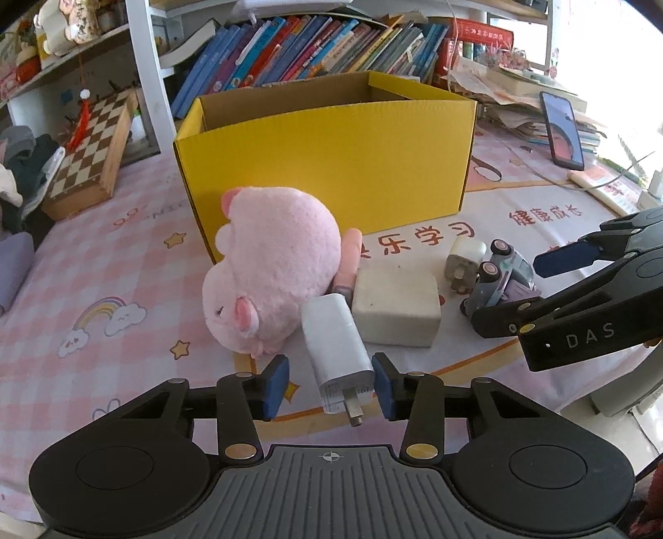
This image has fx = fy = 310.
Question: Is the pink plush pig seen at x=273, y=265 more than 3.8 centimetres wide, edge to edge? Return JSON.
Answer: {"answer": true}

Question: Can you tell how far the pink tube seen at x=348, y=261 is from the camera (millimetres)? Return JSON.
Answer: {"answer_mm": 214}

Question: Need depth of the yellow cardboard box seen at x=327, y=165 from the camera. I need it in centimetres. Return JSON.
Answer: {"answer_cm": 21.2}

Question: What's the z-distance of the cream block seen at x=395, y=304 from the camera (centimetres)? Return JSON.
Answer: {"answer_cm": 17.9}

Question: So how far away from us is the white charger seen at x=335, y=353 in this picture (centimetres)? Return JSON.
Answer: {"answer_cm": 14.3}

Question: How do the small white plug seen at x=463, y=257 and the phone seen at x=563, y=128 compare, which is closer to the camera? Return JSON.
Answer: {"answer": "small white plug"}

